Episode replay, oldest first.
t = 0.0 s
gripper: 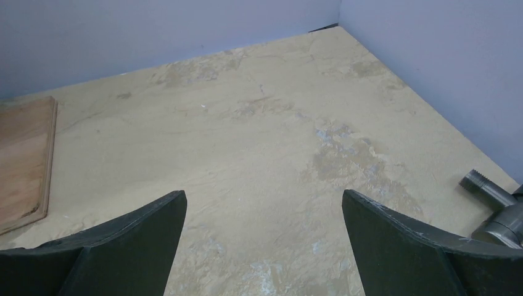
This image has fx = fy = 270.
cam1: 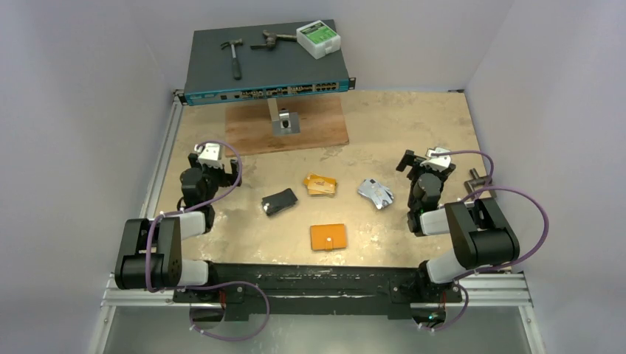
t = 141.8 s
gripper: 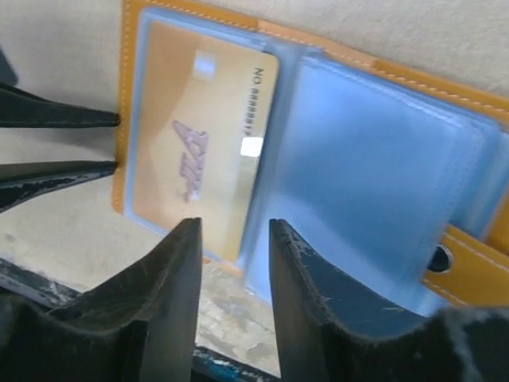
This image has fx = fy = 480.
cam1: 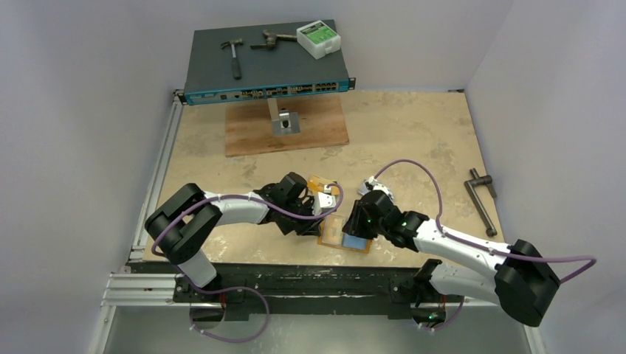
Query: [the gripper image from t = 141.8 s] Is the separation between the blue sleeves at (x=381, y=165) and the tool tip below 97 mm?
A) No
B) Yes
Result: B
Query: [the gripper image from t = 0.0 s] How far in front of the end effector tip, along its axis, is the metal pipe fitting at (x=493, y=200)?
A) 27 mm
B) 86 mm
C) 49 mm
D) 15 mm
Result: C
